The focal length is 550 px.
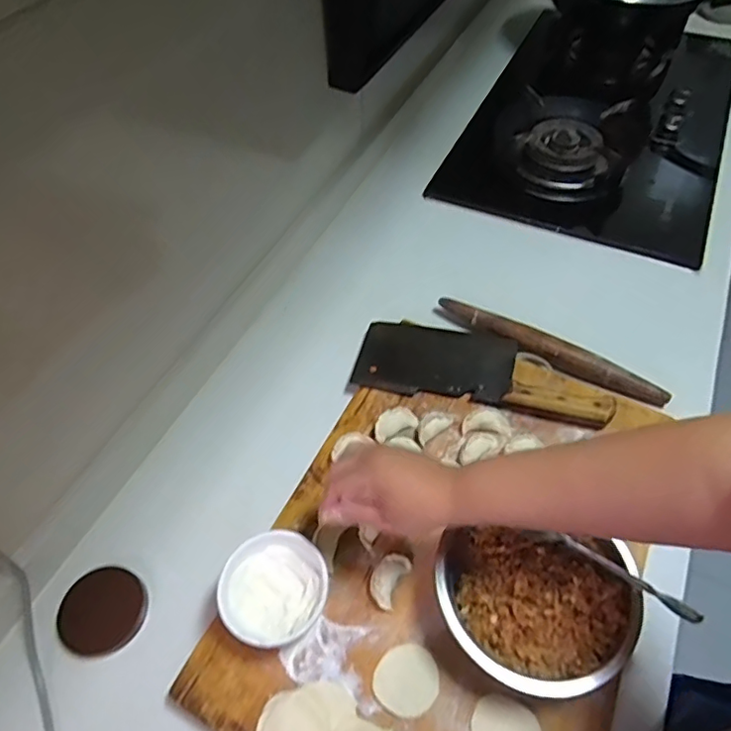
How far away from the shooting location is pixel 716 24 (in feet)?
4.122

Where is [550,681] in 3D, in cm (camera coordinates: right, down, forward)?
(14.6, 25.1, 44.0)

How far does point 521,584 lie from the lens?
0.479m

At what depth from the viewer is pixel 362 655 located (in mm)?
512

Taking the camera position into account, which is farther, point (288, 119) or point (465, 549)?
point (288, 119)

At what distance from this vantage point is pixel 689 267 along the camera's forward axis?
830 mm

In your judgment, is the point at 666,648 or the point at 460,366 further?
the point at 460,366

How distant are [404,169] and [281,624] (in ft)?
2.925

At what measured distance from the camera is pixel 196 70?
791 millimetres

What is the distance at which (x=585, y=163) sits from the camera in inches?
37.29

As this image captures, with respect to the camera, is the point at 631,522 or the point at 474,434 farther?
the point at 474,434

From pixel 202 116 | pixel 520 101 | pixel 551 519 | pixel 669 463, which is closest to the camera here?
pixel 669 463

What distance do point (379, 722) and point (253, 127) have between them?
0.806 m

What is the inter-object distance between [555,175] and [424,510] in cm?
72.0

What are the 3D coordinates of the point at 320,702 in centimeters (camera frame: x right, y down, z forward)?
(-3.9, 29.4, 48.4)

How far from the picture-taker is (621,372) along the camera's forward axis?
0.694 meters

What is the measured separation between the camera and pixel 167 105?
32.48 inches

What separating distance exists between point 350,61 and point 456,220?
1.048 ft

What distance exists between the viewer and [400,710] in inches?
19.13

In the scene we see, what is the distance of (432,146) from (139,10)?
61.5 centimetres

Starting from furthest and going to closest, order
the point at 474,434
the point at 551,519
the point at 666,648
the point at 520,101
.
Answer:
the point at 520,101 > the point at 474,434 > the point at 666,648 > the point at 551,519

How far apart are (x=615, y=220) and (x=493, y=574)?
68.0 cm

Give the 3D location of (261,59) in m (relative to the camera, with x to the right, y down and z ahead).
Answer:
(-0.146, -0.426, 0.774)
